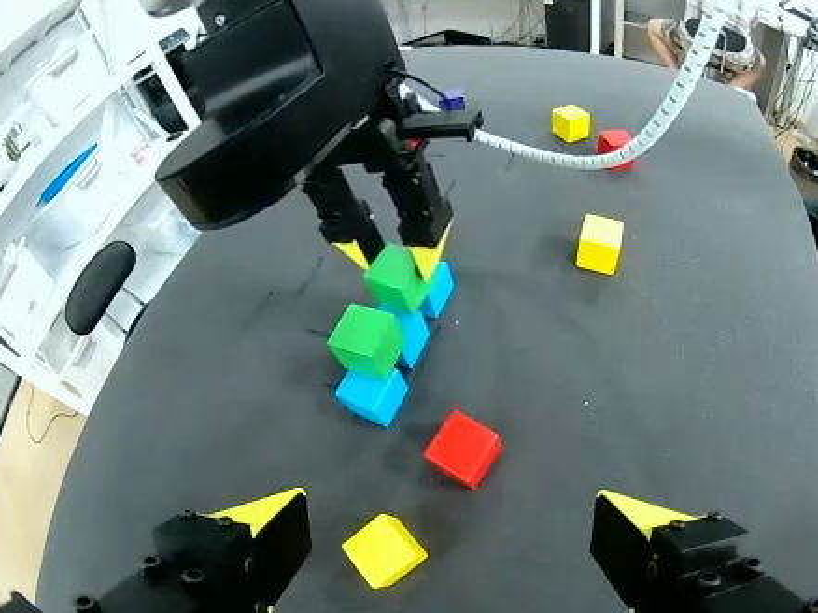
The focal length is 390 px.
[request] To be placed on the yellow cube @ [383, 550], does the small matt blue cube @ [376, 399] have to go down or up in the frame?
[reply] Down
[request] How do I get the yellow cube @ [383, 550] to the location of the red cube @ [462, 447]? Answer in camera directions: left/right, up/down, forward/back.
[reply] Right 4.1 centimeters; up 5.1 centimeters; forward 2.3 centimeters
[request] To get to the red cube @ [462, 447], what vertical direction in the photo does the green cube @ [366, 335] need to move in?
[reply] Down
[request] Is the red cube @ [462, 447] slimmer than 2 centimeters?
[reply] No
